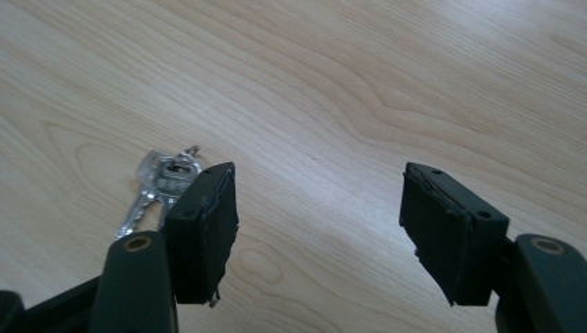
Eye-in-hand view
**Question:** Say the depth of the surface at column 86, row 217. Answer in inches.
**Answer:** That's 6.6 inches.

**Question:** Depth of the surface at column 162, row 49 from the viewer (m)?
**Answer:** Around 0.203 meters.

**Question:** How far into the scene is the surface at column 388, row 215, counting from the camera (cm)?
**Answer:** The camera is 16.6 centimeters from the surface at column 388, row 215.

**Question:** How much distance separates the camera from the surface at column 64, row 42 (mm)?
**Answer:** Close to 207 millimeters.

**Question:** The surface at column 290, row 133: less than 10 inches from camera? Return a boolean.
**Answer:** True

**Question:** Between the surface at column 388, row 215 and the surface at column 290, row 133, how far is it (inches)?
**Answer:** Around 2.9 inches.

